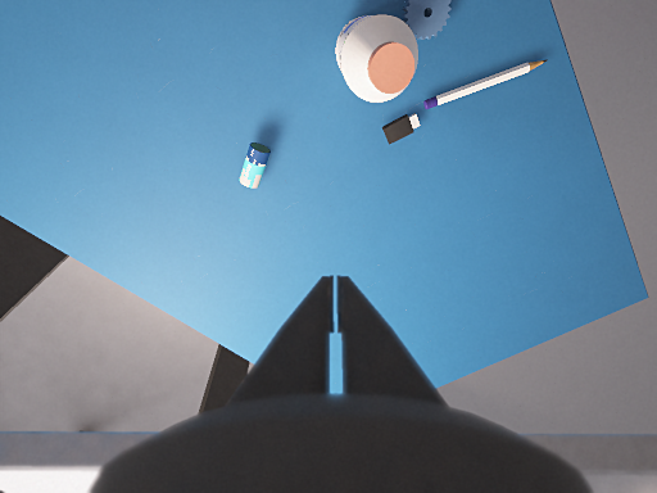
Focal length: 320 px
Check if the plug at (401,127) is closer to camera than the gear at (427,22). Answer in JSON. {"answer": false}
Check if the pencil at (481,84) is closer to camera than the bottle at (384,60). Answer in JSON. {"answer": false}
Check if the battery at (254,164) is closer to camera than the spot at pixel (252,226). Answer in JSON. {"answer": true}
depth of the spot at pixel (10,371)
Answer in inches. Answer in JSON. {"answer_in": 79.7}
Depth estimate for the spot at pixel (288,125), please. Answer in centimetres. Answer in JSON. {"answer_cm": 38.4}
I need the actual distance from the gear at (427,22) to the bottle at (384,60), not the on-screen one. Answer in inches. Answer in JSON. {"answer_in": 6.3}
